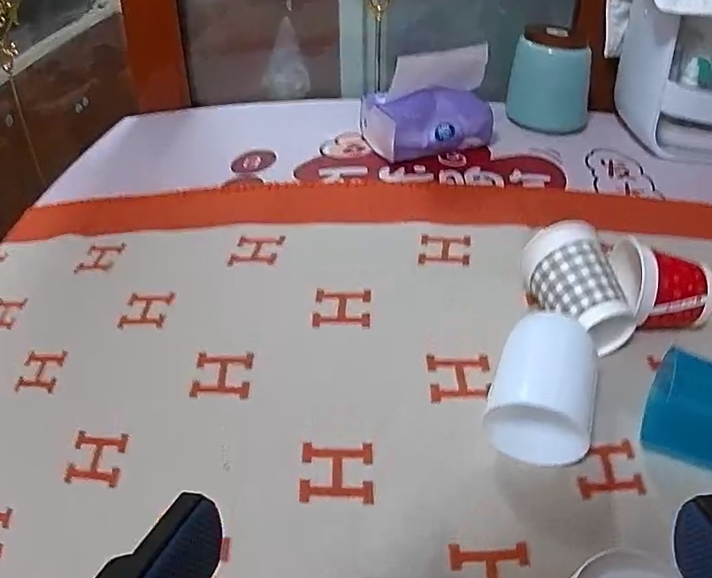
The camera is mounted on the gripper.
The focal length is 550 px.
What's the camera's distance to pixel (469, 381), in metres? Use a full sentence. Pixel (469, 381) has a depth from the camera of 0.373 m.
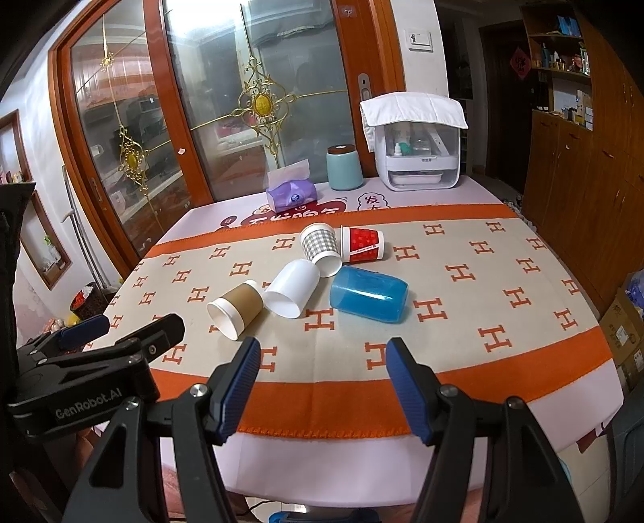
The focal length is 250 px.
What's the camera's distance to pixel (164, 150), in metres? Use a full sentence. Pixel (164, 150) has a depth from the camera of 0.815 m.
